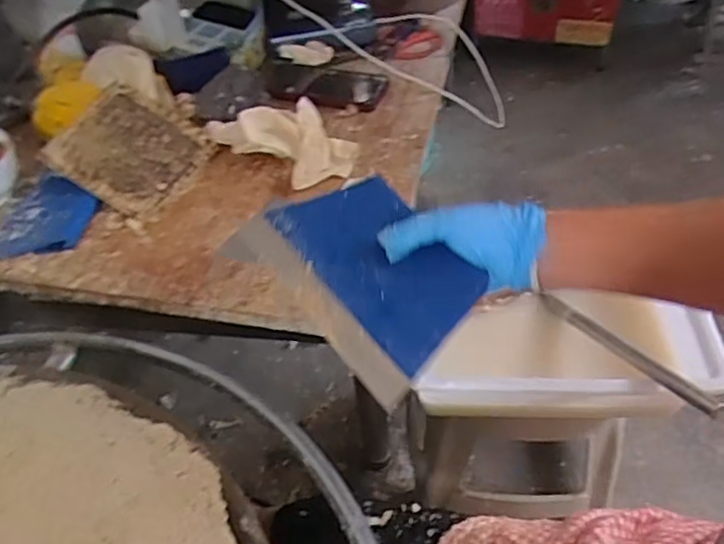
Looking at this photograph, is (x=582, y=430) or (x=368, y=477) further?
(x=368, y=477)

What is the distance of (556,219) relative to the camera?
46.0 cm

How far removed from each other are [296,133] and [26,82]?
1.890 feet

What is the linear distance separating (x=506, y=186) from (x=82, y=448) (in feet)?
4.247

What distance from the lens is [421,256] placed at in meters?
0.474

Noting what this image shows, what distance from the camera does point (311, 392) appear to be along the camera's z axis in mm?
1194

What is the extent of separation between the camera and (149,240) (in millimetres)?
686

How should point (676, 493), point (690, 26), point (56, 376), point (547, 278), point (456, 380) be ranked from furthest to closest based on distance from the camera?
1. point (690, 26)
2. point (676, 493)
3. point (456, 380)
4. point (56, 376)
5. point (547, 278)

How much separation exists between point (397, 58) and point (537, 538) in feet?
2.324

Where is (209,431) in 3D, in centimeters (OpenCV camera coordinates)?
(-27.9, 29.1, 114.8)

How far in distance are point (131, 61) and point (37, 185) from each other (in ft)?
0.654

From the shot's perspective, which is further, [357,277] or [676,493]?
[676,493]

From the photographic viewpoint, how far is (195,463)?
1.563 feet

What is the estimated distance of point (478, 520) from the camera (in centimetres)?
56.3

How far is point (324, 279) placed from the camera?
0.478 meters

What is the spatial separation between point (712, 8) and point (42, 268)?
1.999 m

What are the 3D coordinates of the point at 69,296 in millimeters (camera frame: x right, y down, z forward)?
(-303, 25, 651)

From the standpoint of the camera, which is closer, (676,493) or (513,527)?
(513,527)

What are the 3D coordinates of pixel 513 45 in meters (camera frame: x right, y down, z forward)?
(0.511, -0.761, 2.113)

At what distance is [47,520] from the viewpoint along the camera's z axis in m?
0.456

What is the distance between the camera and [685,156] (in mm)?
1562

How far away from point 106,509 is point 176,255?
28.3 cm

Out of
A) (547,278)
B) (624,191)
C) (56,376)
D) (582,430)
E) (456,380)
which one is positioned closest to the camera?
(547,278)
